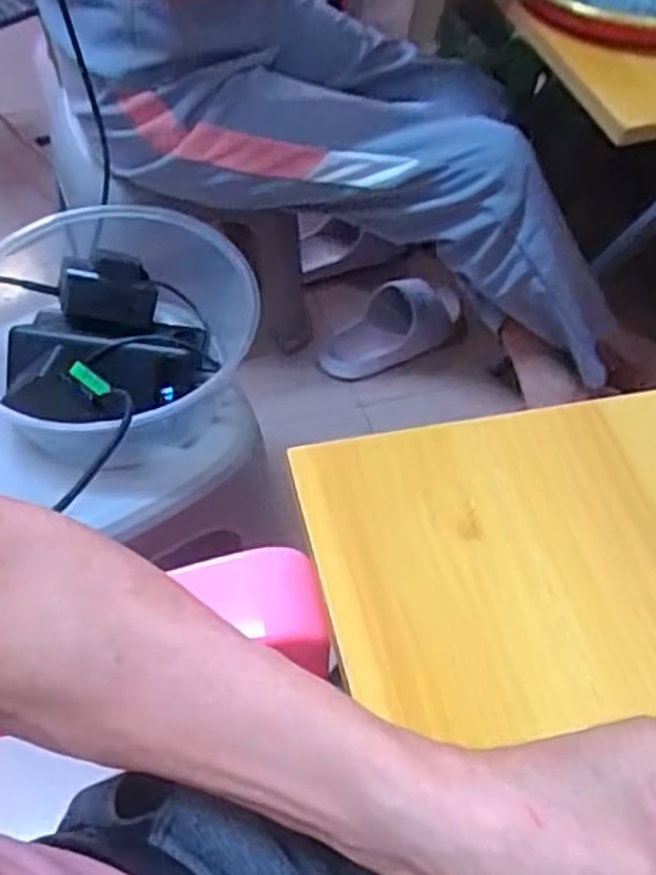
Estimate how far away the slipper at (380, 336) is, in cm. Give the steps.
Edge pixels: (317, 359), (458, 297)
Physical span across the line of sight ≈ 21.1 cm
Span in pixels = √((458 - 317)² + (359 - 297)²) = 154 px
Focal length ≈ 810 px
Distance from the camera = focal length × physical span / span in pixels = 810 × 21.1 / 154 = 111.0 cm
